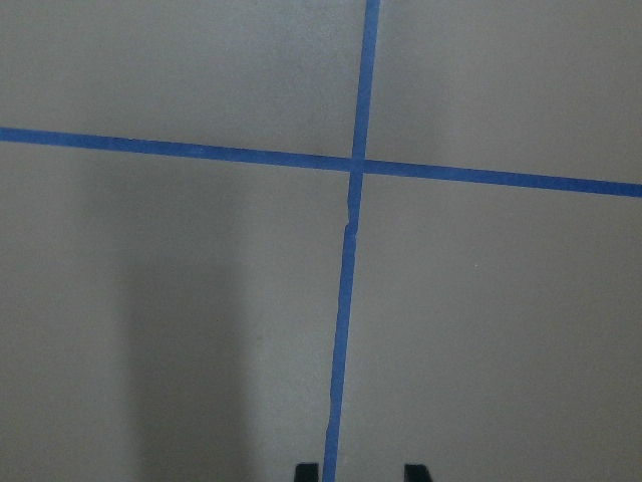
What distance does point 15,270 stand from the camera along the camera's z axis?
350mm

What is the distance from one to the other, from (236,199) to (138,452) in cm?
21.3

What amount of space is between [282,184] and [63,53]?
186 mm

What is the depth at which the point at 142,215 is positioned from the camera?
1.149 ft

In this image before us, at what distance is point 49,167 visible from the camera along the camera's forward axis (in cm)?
34.5

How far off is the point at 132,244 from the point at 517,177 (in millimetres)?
298

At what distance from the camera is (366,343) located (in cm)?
36.3

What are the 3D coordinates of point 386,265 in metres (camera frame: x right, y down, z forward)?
(0.050, 0.020, 0.359)

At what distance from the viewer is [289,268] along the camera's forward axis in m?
0.357

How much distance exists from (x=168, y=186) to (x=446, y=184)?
212mm

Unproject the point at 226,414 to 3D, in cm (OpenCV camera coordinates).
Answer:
(-7.5, 13.7, 36.4)

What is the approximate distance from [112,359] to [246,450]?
12.6 cm

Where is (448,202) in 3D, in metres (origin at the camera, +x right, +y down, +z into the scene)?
(0.097, -0.029, 0.356)

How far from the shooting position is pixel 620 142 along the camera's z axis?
358 mm

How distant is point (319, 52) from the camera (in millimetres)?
345

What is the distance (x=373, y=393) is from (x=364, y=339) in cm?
4.3

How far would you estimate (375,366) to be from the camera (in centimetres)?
36.4

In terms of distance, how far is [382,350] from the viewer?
364mm
